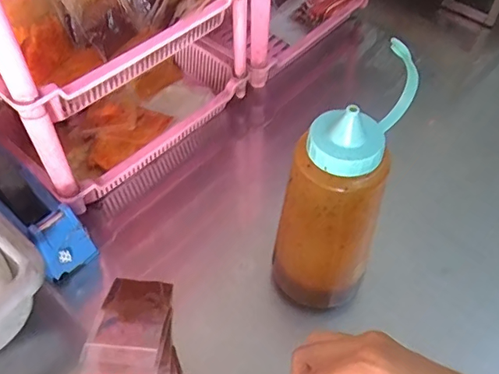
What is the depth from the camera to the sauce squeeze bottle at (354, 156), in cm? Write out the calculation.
Edges: (395, 36), (317, 308)
Physical size across the line of sight ≈ 25.8 cm
Size in pixels = √((395 - 317)² + (308 - 36)²) = 283 px
Focal length ≈ 490 px
Distance = focal length · physical size / size in pixels = 490 · 25.8 / 283 = 44.7 cm
